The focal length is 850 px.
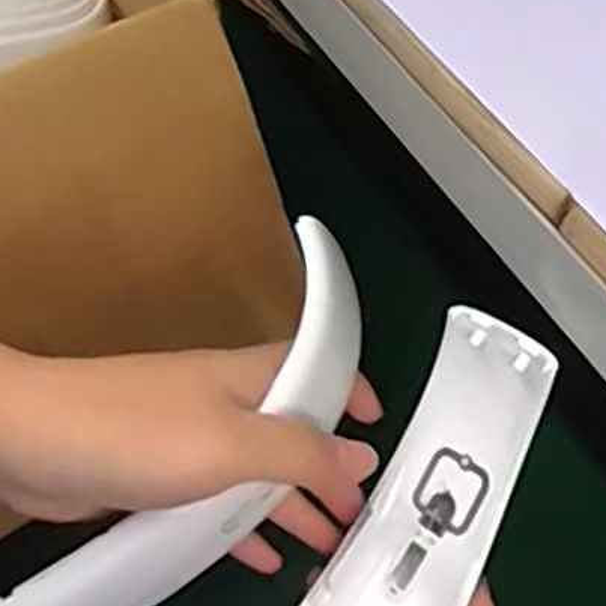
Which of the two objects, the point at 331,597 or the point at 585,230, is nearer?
the point at 585,230

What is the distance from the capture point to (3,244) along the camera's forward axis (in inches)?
13.83

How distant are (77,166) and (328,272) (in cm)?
11.4

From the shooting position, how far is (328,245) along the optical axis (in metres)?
0.328

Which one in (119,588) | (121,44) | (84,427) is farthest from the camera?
(121,44)

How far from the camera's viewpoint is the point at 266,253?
38.7cm

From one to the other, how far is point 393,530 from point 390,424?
39mm

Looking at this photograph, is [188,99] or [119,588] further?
[188,99]

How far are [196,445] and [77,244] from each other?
134 mm

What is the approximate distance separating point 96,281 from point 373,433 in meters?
0.133

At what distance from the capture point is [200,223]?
373 mm

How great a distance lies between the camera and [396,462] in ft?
1.147

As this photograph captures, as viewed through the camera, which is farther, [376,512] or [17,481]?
[376,512]

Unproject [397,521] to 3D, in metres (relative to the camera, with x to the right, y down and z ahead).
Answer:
(0.036, 0.083, 0.349)

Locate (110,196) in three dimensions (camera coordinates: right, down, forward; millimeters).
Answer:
(-82, -45, 355)

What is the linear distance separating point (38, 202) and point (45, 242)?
1.8 centimetres

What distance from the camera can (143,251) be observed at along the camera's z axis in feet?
1.214

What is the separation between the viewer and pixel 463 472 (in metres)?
0.347

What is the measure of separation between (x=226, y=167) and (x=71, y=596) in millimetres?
175

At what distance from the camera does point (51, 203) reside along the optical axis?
35.0 centimetres

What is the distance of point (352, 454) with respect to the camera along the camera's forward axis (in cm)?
29.0

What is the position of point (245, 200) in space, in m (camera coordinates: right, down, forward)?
(-0.025, -0.045, 0.374)

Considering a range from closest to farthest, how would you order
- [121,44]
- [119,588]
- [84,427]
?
[84,427], [119,588], [121,44]
